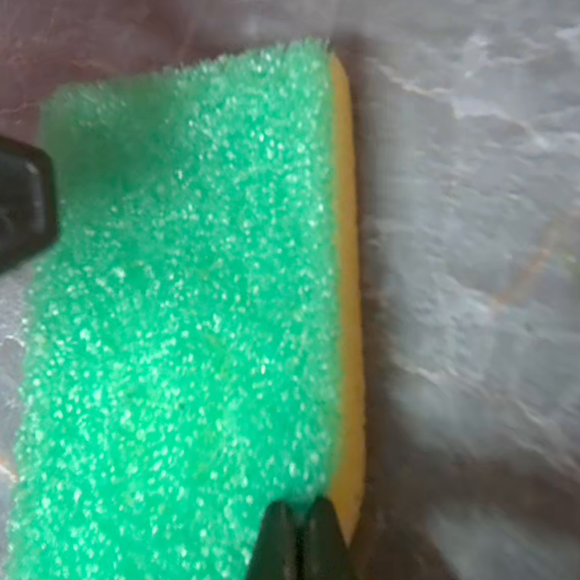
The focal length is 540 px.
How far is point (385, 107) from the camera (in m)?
0.121
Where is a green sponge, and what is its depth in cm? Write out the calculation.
Pixel: (188, 343)
Endpoints: (23, 366), (364, 394)
Size in pixels = √((364 − 23)² + (394 − 366)²) = 342 px
Actual size ≈ 7.4 cm
Distance from the camera = focal length × actual size ÷ size in pixels = 540 × 7.4 ÷ 342 = 11.7 cm
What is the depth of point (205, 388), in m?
0.104
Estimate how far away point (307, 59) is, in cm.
11.4
